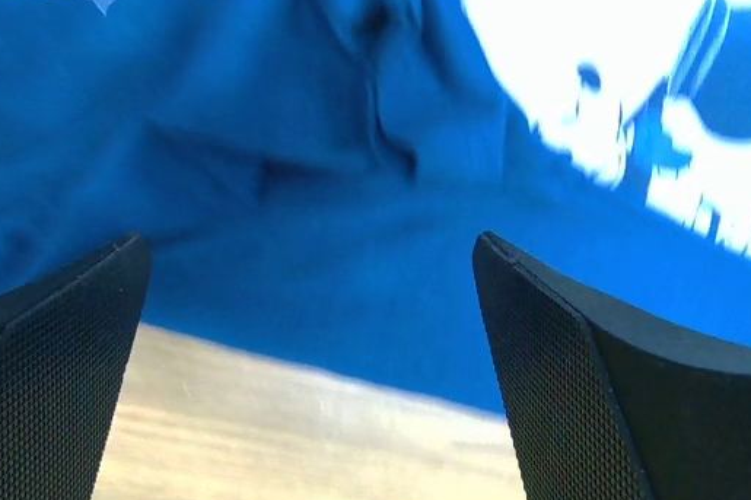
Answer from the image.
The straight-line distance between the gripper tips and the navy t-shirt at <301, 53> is 71 millimeters.
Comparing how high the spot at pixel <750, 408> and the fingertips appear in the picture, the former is lower.
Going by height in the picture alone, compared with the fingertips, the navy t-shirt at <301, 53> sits higher.
